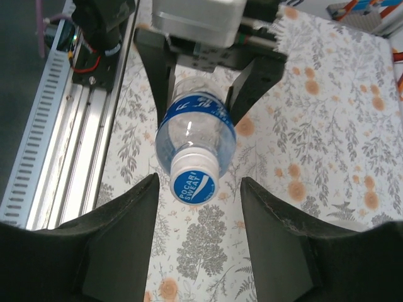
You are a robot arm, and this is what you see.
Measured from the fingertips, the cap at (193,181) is 5 mm away.
